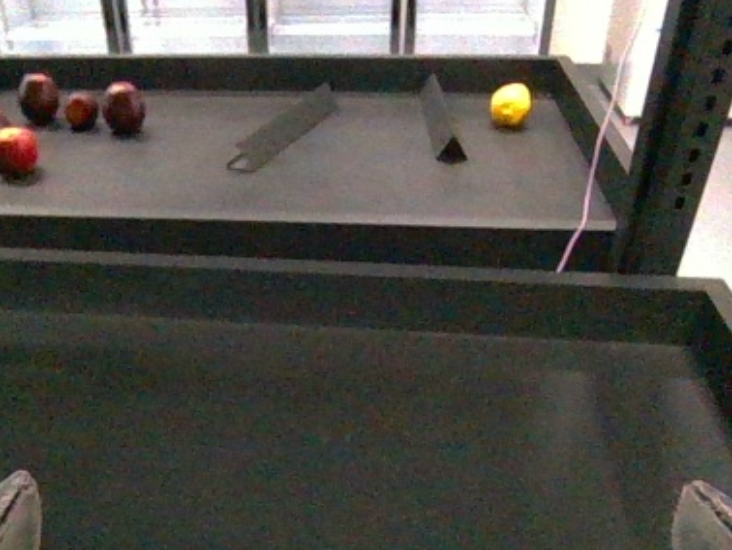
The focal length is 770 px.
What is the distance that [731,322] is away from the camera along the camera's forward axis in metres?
0.763

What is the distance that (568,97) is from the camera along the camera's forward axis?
1.426 metres

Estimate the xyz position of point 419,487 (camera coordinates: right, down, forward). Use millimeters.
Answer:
(44, 178, 642)

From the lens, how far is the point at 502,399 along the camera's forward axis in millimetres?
750

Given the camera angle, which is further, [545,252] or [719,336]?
[545,252]

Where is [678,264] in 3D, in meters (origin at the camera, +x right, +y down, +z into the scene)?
(0.324, -0.010, 0.838)

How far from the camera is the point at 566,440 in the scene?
70.2cm

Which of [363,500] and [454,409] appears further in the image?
[454,409]

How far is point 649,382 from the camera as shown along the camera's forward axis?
2.565ft

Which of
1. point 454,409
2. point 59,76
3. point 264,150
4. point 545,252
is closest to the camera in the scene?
point 454,409

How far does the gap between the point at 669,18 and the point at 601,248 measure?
10.06 inches

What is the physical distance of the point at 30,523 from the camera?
0.090 m

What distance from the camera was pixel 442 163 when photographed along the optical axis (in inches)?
48.77

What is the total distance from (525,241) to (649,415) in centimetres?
25.4

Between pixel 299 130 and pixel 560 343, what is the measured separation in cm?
68.3

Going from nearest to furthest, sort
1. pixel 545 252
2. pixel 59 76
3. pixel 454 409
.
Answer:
pixel 454 409, pixel 545 252, pixel 59 76

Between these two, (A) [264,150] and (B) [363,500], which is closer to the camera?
(B) [363,500]

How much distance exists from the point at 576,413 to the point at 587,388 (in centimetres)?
4.5

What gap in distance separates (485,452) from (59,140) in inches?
38.60

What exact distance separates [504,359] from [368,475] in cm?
22.5

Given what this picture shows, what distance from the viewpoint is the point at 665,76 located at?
76.8cm

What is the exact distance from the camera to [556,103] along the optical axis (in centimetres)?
149.8

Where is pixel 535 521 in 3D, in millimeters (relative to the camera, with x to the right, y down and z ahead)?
(134, 197, 614)
